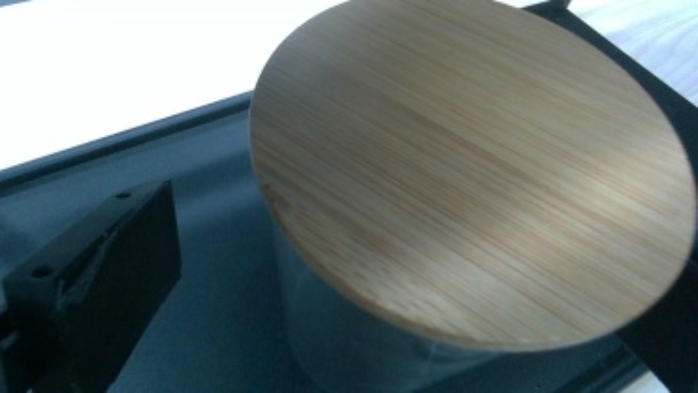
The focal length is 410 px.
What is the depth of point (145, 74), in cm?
26.0
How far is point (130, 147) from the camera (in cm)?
21.2
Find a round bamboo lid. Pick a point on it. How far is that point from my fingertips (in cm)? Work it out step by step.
Where the fingertips would meet: pixel (360, 194), depth ≈ 11.4 cm
Round bamboo lid: pixel (473, 168), depth ≈ 5.9 cm
Forward = object depth - fingertip depth = 5.9 - 11.4 = -5.5 cm
Right of the fingertips ≈ 1.2 cm
Down from the fingertips ≈ -0.7 cm
Straight-line distance = sqrt(forward^2 + right^2 + down^2) = sqrt((-5.5)^2 + 1.2^2 + (-0.7)^2) = 5.7 cm
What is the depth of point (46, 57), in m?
0.265
